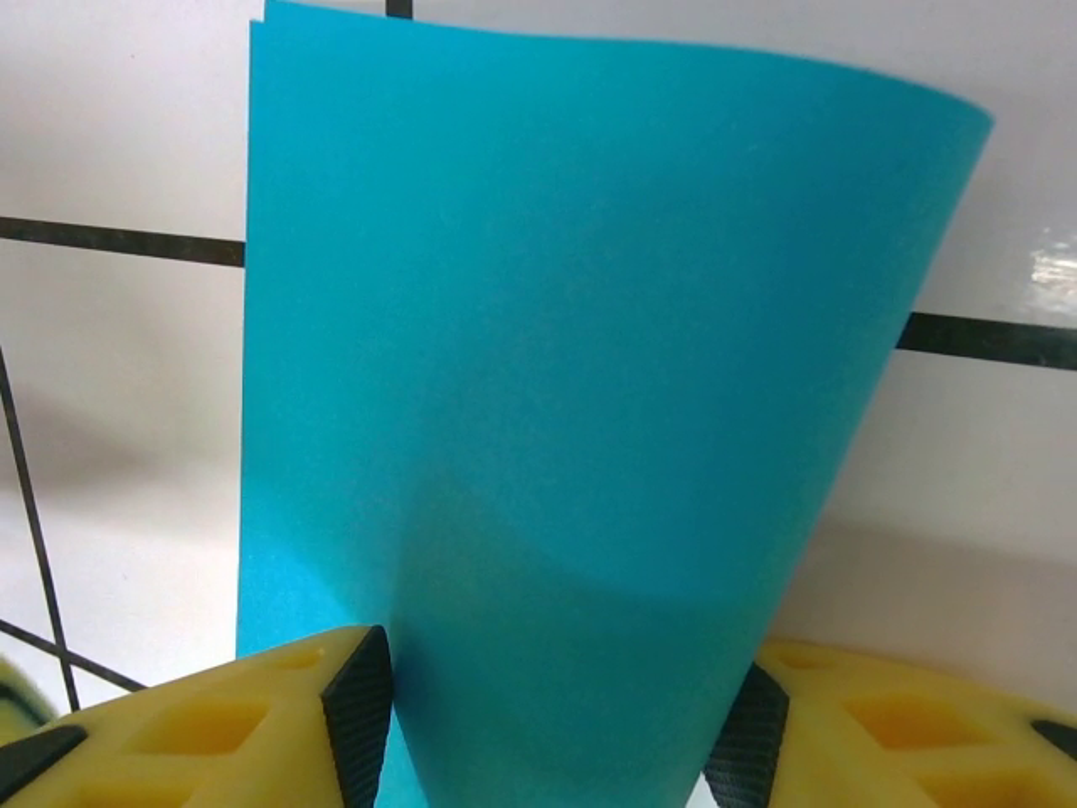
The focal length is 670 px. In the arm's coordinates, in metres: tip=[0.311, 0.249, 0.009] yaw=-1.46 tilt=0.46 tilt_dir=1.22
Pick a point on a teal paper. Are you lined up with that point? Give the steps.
Teal paper: pixel (581, 293)
Going straight down, the gripper lands at: (552, 656)
Offset right in the image: about 0.006 m
Offset up in the image: about 0.052 m
Image right, in the arm's axes = (cos(yaw), sin(yaw)) = (cos(-1.46), sin(-1.46)) = (0.111, -0.994)
Image up, in the arm's axes = (-sin(yaw), cos(yaw)) = (0.994, 0.111)
Move = offset right * image right + offset up * image up = 0.006 * (0.111, -0.994) + 0.052 * (0.994, 0.111) = (0.052, 0.000) m
Target = tip + move = (0.311, 0.249) + (0.052, 0.000) = (0.363, 0.249) m
Length of the move = sqrt(0.052^2 + 0.000^2) = 0.052 m
Lined up (within 0.02 m)? 0.052 >= 0.02, so no
